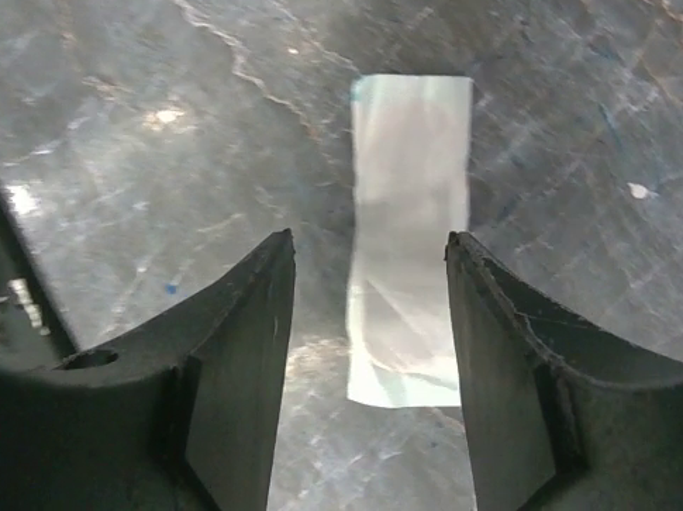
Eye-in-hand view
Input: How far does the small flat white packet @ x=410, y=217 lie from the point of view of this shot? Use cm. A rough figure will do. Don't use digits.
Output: sixteen centimetres
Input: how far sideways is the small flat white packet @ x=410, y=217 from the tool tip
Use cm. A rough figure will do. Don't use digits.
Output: right by one centimetre
